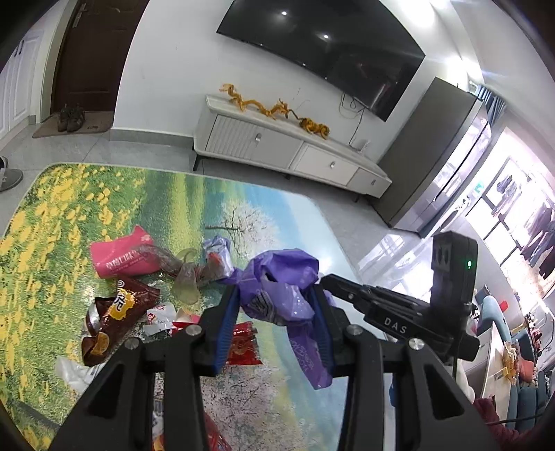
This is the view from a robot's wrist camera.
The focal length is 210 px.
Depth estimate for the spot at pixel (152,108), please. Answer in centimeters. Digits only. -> 100.8
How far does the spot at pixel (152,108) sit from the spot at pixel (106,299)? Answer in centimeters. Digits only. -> 136.0
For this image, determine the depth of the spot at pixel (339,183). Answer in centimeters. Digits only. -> 168.2
